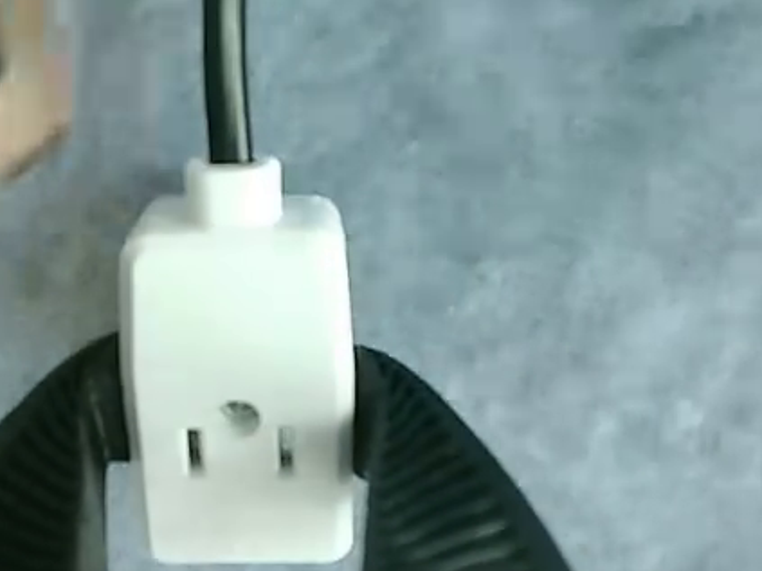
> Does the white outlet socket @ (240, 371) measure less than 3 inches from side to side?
Yep
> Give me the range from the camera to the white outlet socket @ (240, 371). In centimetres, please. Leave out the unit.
11
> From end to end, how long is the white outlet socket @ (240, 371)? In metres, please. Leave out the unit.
0.06
